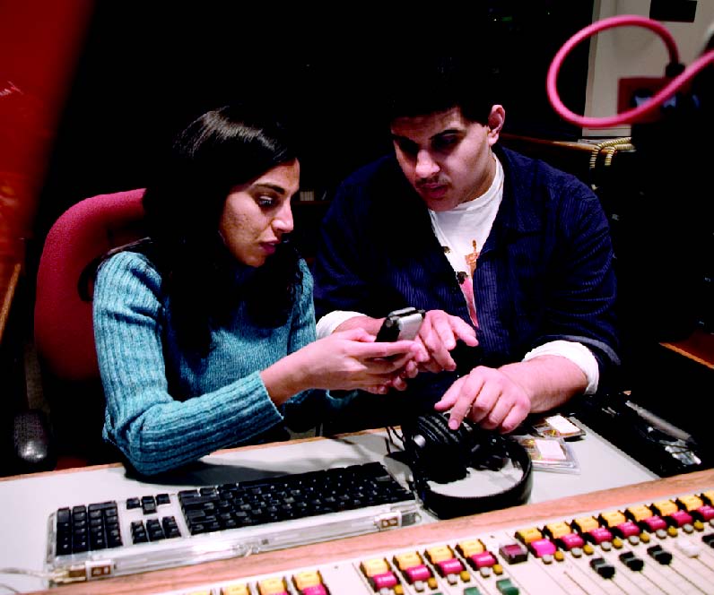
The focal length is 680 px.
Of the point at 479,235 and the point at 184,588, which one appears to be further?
the point at 479,235

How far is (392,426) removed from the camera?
1437mm

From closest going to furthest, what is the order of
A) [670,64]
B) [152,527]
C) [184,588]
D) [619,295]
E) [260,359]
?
1. [670,64]
2. [184,588]
3. [152,527]
4. [260,359]
5. [619,295]

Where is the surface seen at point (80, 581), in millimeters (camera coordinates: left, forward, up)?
(379, 927, -389)

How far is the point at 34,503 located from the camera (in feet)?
3.81

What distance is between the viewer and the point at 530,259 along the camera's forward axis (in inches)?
71.9

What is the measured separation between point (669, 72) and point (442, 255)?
53.3 inches

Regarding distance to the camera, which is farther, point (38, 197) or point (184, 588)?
point (38, 197)

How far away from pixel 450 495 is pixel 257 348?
675mm

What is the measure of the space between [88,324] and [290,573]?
3.54ft

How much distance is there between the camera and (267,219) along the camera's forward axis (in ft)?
4.82

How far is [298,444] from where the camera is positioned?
1.39m

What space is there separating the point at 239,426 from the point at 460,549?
1.63 ft

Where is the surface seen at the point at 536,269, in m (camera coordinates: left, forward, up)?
(-0.49, 1.83, 0.08)

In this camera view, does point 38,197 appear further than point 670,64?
Yes

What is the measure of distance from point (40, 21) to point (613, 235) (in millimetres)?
2143

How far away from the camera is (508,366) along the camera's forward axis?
1560 mm

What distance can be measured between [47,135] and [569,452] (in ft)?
10.5

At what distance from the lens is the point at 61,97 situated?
3488 mm

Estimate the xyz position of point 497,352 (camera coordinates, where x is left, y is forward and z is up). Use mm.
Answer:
(-375, 1808, -147)

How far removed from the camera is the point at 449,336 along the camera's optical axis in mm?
1325

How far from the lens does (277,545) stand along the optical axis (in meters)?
1.01

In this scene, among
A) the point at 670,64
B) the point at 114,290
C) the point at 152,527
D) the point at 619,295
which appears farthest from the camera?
the point at 619,295
